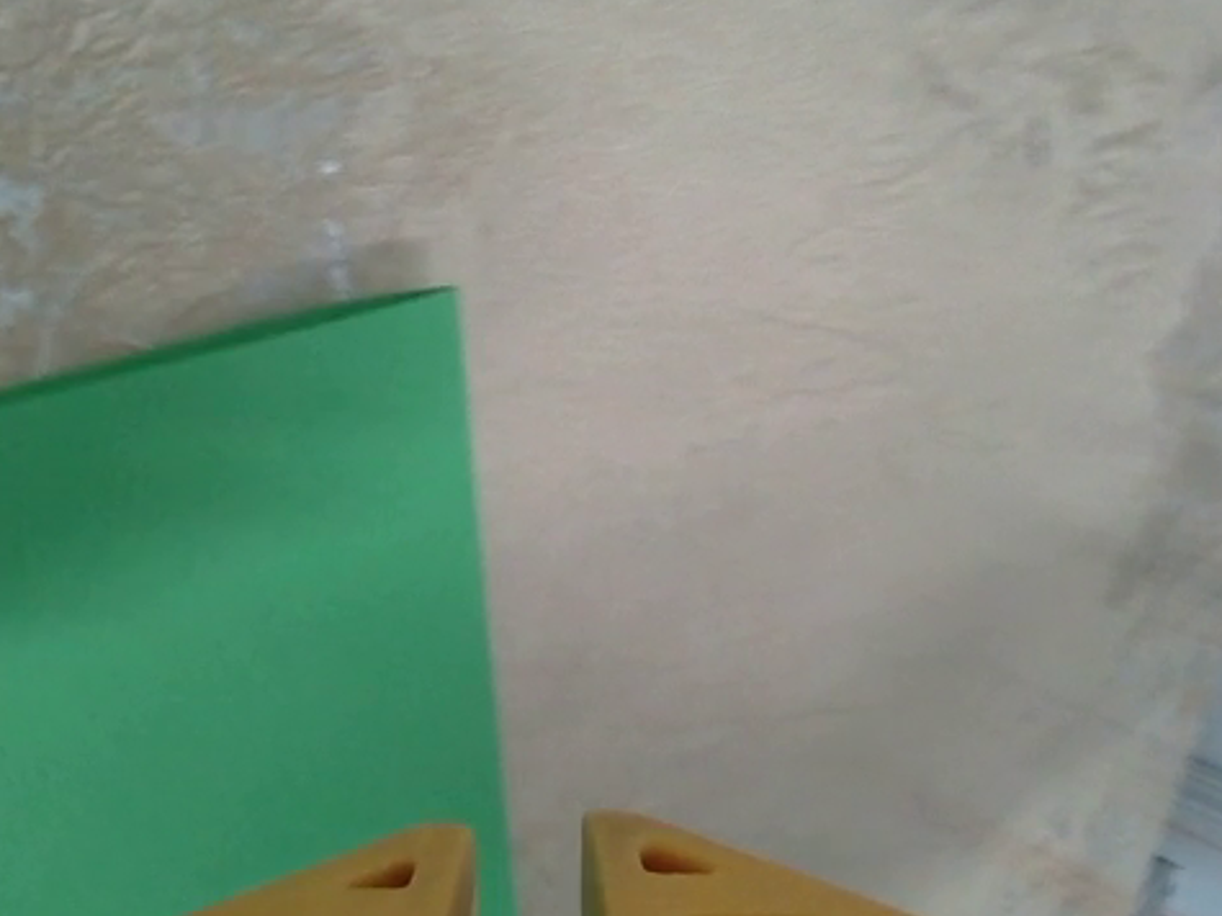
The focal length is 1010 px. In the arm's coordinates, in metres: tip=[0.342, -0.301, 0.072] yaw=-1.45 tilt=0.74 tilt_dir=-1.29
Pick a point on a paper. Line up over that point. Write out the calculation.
Paper: at (86, 654)
Going straight down, the gripper lands at: (248, 651)
Gap right in the image ≈ -0.019 m
Gap up in the image ≈ 0.006 m
Image right, in the arm's axes = (cos(yaw), sin(yaw)) = (cos(-1.45), sin(-1.45)) = (0.121, -0.993)
Image up, in the arm's axes = (-sin(yaw), cos(yaw)) = (0.993, 0.121)
Move = gap right · image right + gap up · image up = -0.019 · (0.121, -0.993) + 0.006 · (0.993, 0.121) = (0.004, 0.020) m
Goal = tip + move = (0.342, -0.301) + (0.004, 0.020) = (0.346, -0.281) m
Distance to move = √(0.004² + 0.020²) = 0.02040 m
Lined up to begin with (within 0.02 m)? 0.02040 ≥ 0.02, so no
